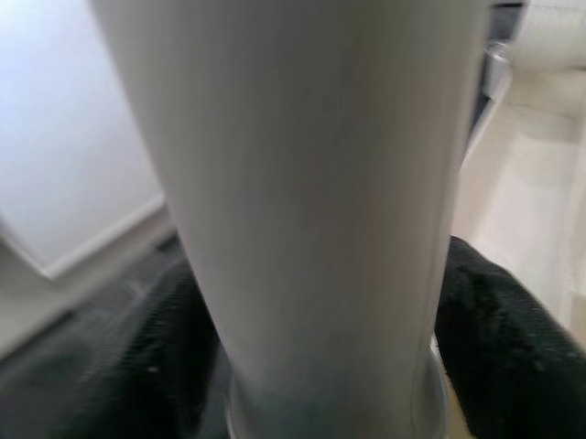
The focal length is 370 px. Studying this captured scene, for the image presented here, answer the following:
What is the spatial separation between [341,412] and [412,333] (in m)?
0.019

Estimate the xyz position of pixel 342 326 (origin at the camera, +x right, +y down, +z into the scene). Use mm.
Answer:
(8, 17, 56)

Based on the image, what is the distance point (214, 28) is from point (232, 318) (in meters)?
0.042

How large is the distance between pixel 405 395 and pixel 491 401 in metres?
0.015

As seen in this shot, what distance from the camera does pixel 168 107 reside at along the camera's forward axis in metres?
0.048

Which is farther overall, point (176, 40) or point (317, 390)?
point (317, 390)

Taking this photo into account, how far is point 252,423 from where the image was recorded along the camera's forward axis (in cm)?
7.4

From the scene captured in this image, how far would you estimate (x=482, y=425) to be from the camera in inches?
2.57

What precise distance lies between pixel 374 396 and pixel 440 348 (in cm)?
1.9

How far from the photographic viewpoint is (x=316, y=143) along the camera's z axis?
46 millimetres

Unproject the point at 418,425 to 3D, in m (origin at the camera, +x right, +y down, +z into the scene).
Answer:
(0.027, 0.044, 0.077)

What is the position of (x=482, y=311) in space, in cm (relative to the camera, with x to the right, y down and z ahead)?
(3.3, 1.7, 6.4)

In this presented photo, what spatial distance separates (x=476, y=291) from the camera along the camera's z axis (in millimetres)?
66

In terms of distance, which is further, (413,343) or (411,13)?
(413,343)

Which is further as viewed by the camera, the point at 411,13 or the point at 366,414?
the point at 366,414

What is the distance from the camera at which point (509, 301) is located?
0.207ft

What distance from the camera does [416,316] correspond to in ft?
0.207

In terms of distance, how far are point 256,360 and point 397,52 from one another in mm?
51

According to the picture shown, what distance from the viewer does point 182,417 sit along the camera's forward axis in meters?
0.064

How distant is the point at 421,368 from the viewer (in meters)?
0.073
